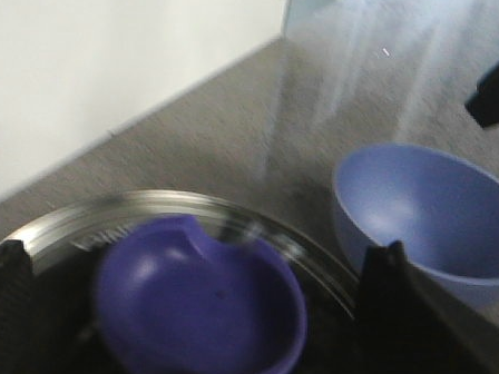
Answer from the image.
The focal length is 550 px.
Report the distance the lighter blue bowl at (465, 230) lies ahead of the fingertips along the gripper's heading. 11.4 in
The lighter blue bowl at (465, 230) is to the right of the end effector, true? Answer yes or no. yes
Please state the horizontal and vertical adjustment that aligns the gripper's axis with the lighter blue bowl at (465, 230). right by 8.6 in, then down by 6.5 in
